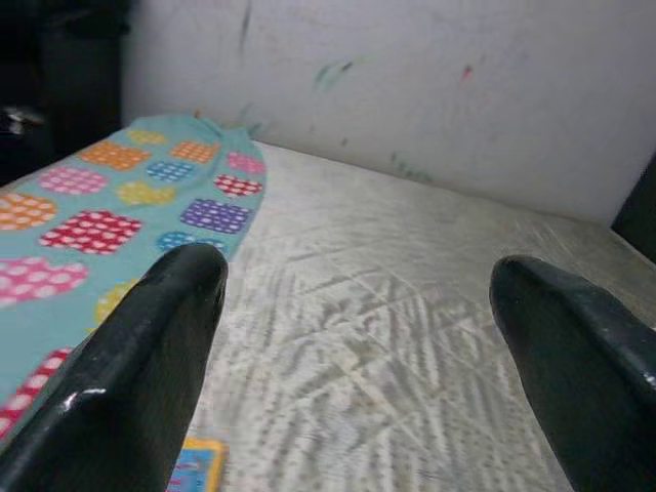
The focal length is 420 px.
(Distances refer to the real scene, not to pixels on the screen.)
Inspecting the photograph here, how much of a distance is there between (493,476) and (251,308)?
0.413 m

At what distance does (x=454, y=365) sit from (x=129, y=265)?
1.840 feet

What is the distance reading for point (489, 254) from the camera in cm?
108.3

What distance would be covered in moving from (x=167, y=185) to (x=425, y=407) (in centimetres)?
74.6

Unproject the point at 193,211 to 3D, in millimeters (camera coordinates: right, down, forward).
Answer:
(-301, -68, 903)

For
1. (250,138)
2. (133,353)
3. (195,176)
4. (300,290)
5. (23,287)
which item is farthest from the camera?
(250,138)

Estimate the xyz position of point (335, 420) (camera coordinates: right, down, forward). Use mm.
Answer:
(5, 226, 528)

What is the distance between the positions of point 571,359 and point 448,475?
0.506 metres

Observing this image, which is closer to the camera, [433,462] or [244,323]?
[433,462]

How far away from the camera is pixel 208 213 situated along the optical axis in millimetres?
911

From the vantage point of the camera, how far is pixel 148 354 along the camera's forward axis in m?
0.063

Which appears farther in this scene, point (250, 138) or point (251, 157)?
point (250, 138)

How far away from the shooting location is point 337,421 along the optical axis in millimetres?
527

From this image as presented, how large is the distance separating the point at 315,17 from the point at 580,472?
56.38 inches

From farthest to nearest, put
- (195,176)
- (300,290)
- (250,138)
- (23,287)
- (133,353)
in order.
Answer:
(250,138)
(195,176)
(300,290)
(23,287)
(133,353)

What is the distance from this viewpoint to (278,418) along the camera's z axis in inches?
20.17

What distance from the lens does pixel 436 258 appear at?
98.6cm

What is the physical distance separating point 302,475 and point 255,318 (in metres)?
0.261

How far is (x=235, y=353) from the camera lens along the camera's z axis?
58.7 cm

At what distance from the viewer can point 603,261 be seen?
122.3 centimetres

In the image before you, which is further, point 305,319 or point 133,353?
point 305,319

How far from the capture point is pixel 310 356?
61.6 cm

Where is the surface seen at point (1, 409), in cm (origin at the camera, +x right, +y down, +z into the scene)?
(-35.2, 17.8, 44.3)
